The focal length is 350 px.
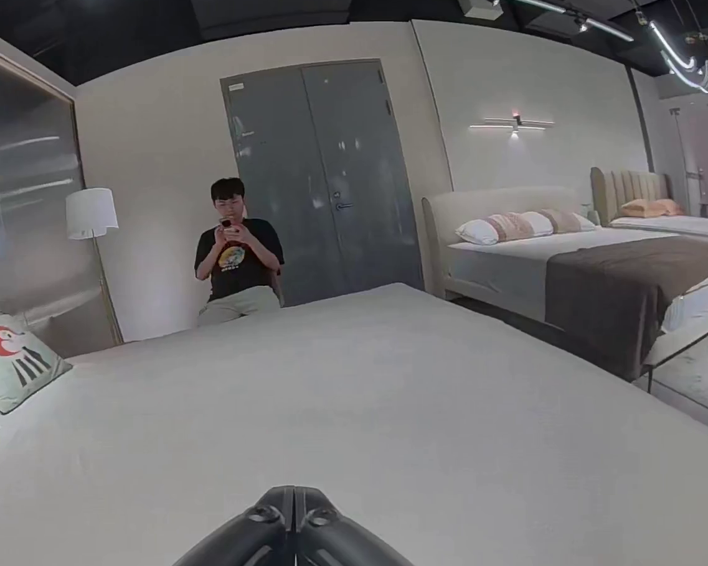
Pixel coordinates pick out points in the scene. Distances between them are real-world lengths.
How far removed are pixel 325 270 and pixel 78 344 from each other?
82.93 inches

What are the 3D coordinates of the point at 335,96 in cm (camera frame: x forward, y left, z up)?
(295.9, 11.5, 169.6)

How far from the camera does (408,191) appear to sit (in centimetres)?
320.8

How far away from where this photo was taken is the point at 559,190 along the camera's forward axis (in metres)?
3.421

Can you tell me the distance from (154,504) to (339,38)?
365.2cm

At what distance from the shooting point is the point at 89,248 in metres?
2.421

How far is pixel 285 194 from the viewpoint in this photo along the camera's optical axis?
9.728 ft

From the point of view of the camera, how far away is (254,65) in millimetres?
2760

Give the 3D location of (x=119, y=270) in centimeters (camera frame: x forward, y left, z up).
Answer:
(264.6, 203.0, 16.9)

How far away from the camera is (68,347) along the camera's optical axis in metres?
1.823

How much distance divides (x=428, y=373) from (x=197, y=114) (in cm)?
302.2

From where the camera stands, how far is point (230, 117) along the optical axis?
2.777m

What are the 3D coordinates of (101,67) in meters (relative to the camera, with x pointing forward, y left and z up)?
(2.415, 2.256, 2.191)

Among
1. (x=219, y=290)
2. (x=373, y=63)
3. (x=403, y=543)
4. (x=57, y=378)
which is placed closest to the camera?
(x=403, y=543)

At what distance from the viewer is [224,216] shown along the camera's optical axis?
1948 millimetres

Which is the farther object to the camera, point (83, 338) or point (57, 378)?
point (83, 338)

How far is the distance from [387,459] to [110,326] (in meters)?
2.950

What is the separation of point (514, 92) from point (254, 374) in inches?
156.30

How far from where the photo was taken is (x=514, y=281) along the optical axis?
6.988ft

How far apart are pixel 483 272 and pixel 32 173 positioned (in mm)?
3323

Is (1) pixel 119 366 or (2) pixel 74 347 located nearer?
(1) pixel 119 366

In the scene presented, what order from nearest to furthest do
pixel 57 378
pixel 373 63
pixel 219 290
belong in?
pixel 57 378 < pixel 219 290 < pixel 373 63

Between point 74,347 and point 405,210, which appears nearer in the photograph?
point 74,347
